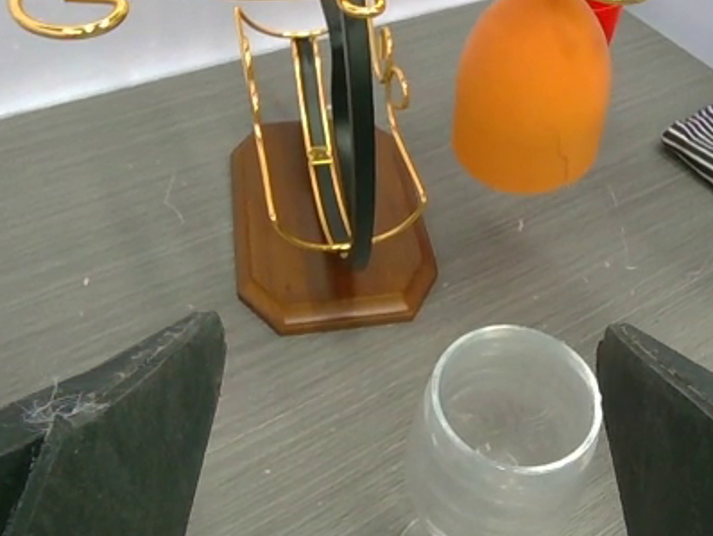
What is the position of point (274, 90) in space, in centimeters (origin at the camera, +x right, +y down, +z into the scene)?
(-7.4, -16.2, 64.8)

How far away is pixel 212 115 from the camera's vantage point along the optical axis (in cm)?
62.0

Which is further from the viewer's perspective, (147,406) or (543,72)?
(543,72)

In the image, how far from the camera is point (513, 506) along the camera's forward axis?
226mm

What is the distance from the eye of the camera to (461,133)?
374mm

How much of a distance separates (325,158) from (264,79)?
6.86 inches

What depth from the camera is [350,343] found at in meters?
0.463

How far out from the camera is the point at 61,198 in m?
0.548

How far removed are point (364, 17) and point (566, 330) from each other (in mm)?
286

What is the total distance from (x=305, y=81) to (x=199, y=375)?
1.394 feet

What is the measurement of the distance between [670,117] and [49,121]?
0.556m

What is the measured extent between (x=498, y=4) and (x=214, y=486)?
29.5 centimetres

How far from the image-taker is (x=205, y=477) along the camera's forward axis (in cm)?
40.1

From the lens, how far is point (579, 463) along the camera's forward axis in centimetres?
21.9

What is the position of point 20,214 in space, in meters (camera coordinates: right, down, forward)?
(-0.245, -0.040, 0.535)

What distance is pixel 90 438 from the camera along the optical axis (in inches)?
3.68

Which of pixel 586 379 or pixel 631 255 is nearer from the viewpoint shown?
pixel 586 379

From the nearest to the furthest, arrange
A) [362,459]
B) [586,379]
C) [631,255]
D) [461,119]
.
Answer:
[586,379] → [461,119] → [362,459] → [631,255]

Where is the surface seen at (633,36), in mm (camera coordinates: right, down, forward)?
(302, -252, 735)

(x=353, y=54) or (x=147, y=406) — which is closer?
(x=147, y=406)

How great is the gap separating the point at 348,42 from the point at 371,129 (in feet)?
0.137

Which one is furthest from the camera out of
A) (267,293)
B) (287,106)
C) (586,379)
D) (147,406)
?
(287,106)

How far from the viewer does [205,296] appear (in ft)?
1.595
